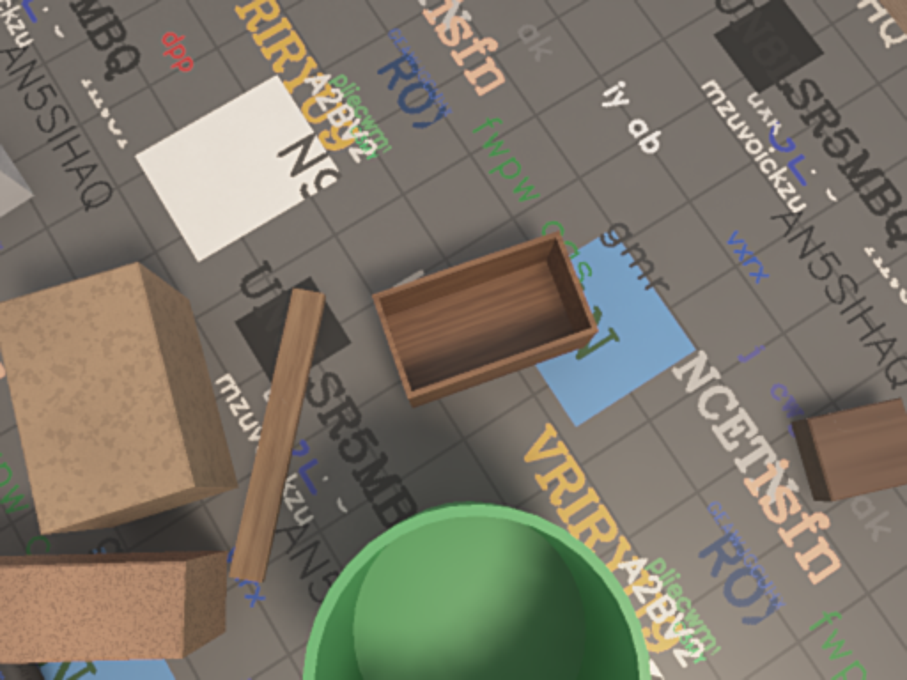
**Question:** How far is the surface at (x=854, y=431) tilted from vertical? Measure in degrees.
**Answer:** 90

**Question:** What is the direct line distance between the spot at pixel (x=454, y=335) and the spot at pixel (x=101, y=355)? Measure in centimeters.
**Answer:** 12.9

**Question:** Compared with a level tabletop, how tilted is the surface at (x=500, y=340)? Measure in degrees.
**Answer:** 0

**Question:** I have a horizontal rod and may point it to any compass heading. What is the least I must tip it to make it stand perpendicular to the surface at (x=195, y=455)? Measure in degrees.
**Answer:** 1

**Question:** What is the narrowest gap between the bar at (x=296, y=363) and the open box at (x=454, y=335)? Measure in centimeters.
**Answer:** 2.3

